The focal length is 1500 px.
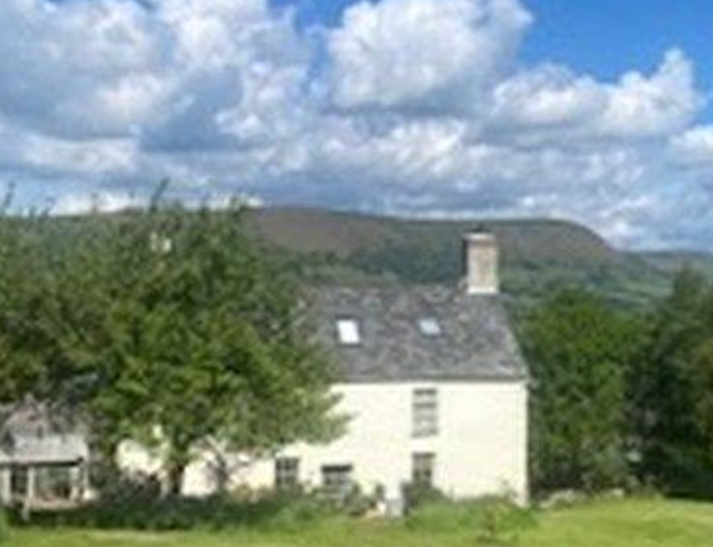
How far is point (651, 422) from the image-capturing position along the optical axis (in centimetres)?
6749

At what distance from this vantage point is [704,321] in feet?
217

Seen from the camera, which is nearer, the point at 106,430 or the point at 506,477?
the point at 106,430

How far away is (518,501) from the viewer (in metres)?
50.6

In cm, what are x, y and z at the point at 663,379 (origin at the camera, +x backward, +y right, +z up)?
(-6710, 1390, -485)

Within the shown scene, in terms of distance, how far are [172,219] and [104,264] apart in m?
2.34

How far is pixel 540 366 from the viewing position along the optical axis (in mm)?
68712

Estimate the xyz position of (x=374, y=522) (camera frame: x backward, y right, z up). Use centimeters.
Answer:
(-3830, 46, -634)

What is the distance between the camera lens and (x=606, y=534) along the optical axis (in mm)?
35669

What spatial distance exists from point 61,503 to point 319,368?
1372cm

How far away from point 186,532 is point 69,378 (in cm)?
444

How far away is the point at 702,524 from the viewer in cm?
3925

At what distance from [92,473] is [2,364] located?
10890 millimetres

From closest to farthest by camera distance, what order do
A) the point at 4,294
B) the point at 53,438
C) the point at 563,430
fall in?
the point at 4,294 → the point at 53,438 → the point at 563,430

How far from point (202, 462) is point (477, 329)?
536 inches

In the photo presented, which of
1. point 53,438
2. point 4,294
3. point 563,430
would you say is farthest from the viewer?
point 563,430

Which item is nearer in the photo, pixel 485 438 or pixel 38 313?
pixel 38 313

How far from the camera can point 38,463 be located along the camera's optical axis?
48363 mm

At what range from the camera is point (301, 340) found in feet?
123

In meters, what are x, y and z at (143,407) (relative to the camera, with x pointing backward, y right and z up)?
(-34.46, -4.78, -3.02)

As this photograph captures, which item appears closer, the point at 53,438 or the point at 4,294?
the point at 4,294

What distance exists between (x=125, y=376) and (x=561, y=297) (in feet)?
136

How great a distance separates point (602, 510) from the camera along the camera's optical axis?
47.7m
